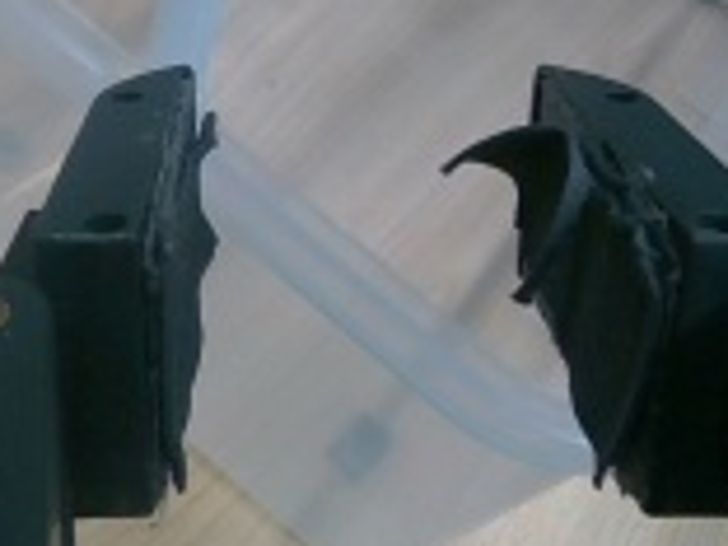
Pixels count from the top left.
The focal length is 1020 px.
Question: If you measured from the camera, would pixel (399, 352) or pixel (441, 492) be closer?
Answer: Pixel (399, 352)

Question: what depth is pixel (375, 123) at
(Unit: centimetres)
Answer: About 30.7 cm

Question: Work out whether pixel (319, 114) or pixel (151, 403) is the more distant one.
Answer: Pixel (319, 114)

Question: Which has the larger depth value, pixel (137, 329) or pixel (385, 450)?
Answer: Pixel (385, 450)

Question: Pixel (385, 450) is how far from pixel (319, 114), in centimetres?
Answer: About 13.1 cm

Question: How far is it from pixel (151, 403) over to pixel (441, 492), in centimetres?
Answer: About 12.7 cm

